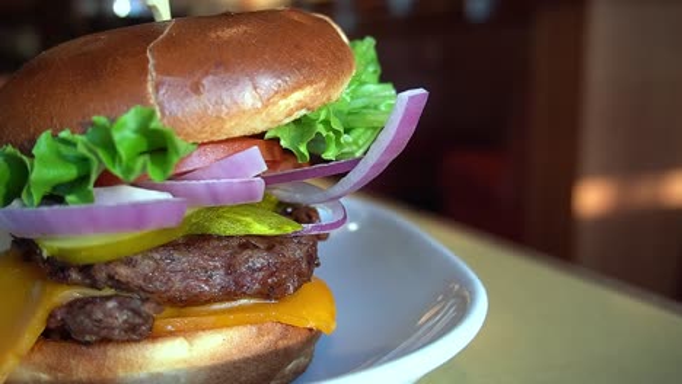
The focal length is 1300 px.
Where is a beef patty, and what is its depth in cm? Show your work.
Position in the image: (178, 280)
Edges: (50, 314), (315, 250)
Size in the image = √((315 - 50)² + (314 - 250)²) = 273 px
True size ≈ 9.1 cm
Distance = focal length · true size / size in the image = 1300 · 9.1 / 273 = 43.3 cm
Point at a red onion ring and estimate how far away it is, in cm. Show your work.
Position in the image: (375, 152)
Edges: (299, 202), (427, 98)
Size in the image = √((427 - 299)² + (202 - 98)²) = 165 px
True size ≈ 5.9 cm
Distance = focal length · true size / size in the image = 1300 · 5.9 / 165 = 46.5 cm
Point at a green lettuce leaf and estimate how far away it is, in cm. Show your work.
Position in the image: (344, 114)
Edges: (299, 160), (381, 70)
Size in the image = √((381 - 299)² + (160 - 70)²) = 122 px
True size ≈ 4.5 cm
Distance = focal length · true size / size in the image = 1300 · 4.5 / 122 = 48.0 cm
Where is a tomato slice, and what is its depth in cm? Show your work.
Position in the image: (219, 153)
Edges: (99, 175), (290, 153)
Size in the image = √((290 - 99)² + (175 - 153)²) = 192 px
True size ≈ 6.3 cm
Distance = focal length · true size / size in the image = 1300 · 6.3 / 192 = 42.7 cm
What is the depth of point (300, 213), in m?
0.467
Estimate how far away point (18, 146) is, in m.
0.424
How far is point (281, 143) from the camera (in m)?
0.437
